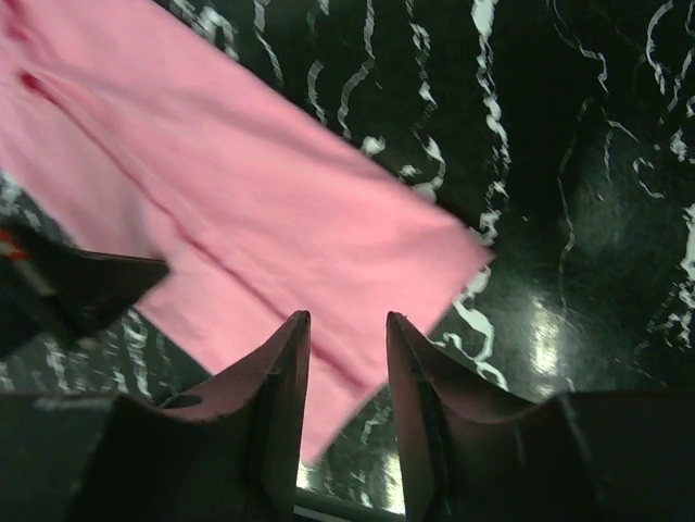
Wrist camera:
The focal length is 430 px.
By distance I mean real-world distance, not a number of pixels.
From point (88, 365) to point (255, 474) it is 49 cm.
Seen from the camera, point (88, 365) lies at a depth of 46 cm.
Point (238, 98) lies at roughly 30 cm from the camera.
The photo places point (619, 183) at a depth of 23 cm.
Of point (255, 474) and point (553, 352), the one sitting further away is point (553, 352).
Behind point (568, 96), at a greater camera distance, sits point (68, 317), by 7 cm.
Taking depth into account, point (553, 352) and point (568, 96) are 15 cm apart.
